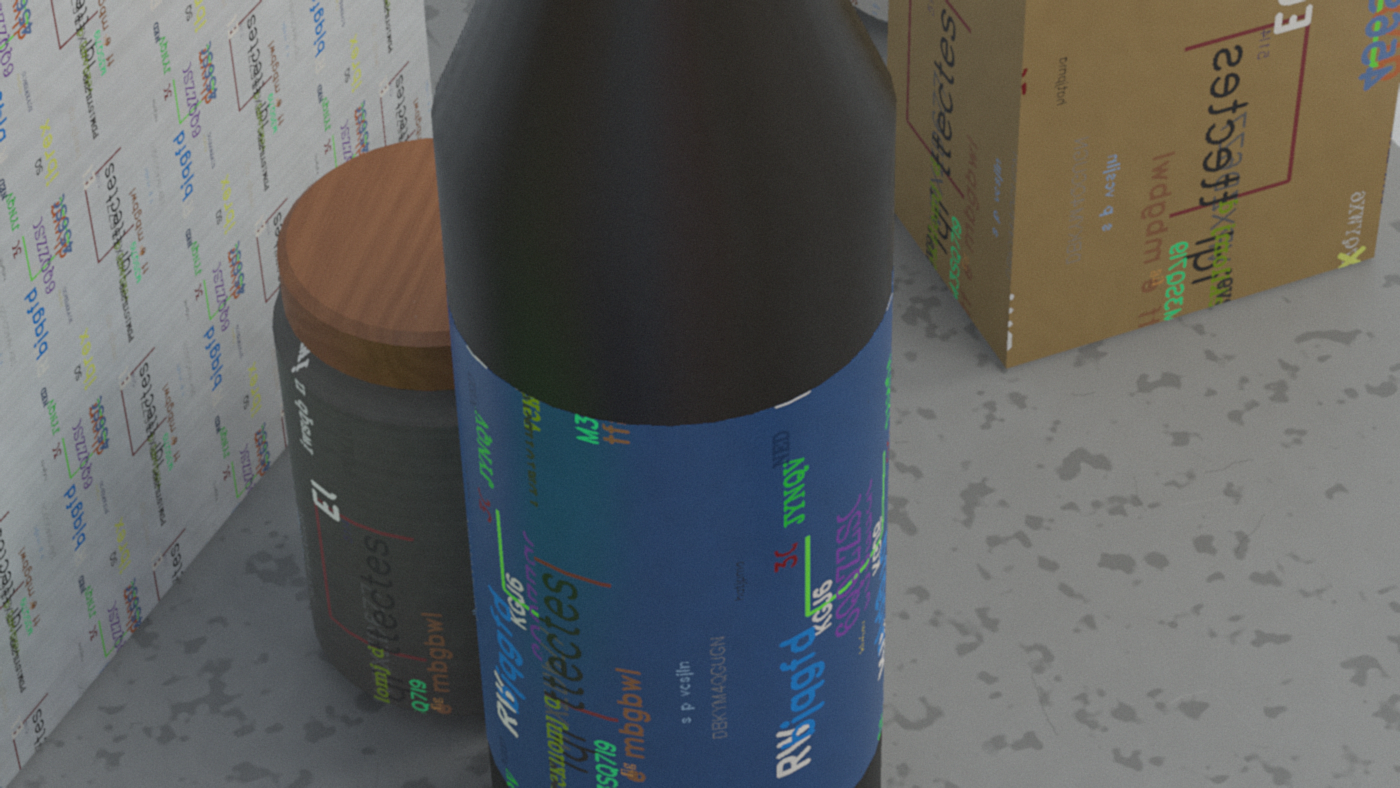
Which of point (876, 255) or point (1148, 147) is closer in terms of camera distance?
point (876, 255)

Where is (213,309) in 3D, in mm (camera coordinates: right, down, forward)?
(-101, -18, 736)

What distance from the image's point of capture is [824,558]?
0.607 m

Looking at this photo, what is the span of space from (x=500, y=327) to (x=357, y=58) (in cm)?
20.4

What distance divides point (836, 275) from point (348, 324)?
0.127 m

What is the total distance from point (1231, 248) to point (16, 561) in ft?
0.940

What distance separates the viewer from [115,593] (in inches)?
28.87

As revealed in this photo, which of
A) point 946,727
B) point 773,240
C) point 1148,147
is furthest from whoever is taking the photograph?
point 1148,147

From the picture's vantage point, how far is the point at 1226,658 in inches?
28.94

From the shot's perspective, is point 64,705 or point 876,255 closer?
point 876,255

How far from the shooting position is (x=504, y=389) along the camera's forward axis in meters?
0.582

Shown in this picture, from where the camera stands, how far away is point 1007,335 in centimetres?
79.4

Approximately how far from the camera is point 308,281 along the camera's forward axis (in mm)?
665

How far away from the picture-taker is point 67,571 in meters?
0.712

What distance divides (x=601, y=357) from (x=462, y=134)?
4.2 centimetres

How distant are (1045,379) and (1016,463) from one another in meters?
0.028

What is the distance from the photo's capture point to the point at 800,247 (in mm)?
555

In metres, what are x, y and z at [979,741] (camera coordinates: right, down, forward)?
(0.057, 0.071, 0.720)

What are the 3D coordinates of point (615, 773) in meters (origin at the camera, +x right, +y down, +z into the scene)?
(-0.015, 0.068, 0.633)

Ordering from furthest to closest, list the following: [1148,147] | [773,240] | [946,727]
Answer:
[1148,147] > [946,727] > [773,240]

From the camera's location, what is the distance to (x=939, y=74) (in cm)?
78.8

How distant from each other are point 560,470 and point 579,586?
2.7cm
